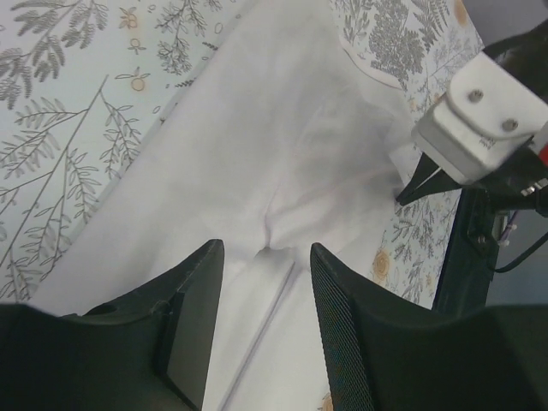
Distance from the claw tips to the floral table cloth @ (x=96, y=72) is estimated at 15.4 cm.
